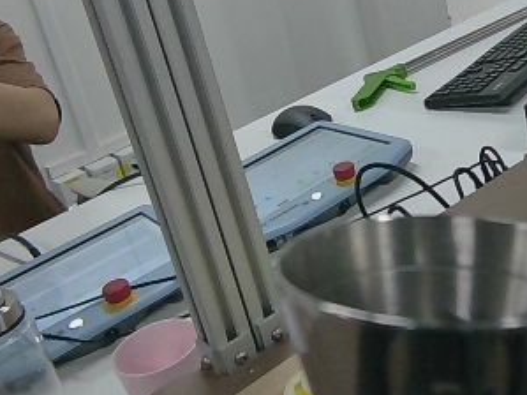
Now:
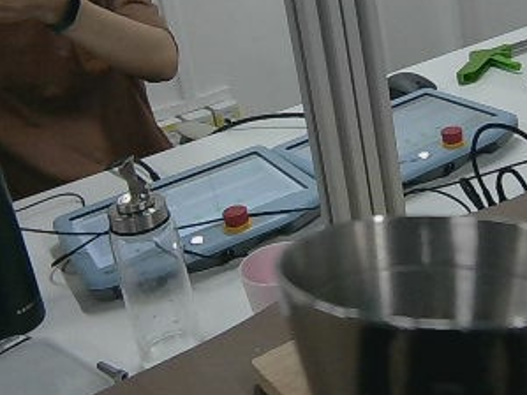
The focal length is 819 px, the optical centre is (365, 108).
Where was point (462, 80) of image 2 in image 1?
[358, 106]
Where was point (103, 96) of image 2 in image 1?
out of view
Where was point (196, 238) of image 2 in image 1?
[75, 322]
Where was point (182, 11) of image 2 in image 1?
[74, 58]
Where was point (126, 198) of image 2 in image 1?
out of view
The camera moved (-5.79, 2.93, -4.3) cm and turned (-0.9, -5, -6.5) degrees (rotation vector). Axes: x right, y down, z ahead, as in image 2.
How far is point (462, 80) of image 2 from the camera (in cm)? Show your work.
Match in image 1: (358, 106)
Lens distortion: small
Corrected for the turn = (358, 106) rotated by (0.9, 5, 6.5) degrees = (430, 96)
Parallax in x = 430 - 462 = -32 px
Pixels from centre = 430 - 365 = 65 px
Depth = (focal length * move right - pixels from centre * move ahead) / parallax = (819 * (-5.79) - 65 * (-4.3)) / (-32) = (-4742.01 - (-279.5)) / (-32) = -4462.51 / (-32) = 139.5 cm
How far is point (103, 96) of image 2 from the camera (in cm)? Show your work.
Match in image 1: out of view, so can't triangulate
Depth by eye ~ 152.1 cm
